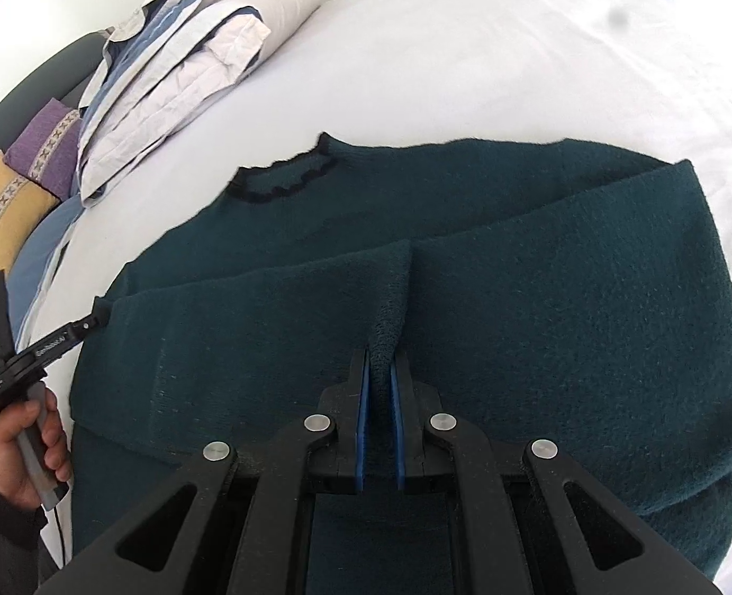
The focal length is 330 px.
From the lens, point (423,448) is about 74 mm away.
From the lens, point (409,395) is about 95 mm away.
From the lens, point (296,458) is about 67 mm away.
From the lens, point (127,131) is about 506 mm away.
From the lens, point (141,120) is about 502 mm away.
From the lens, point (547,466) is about 58 mm away.
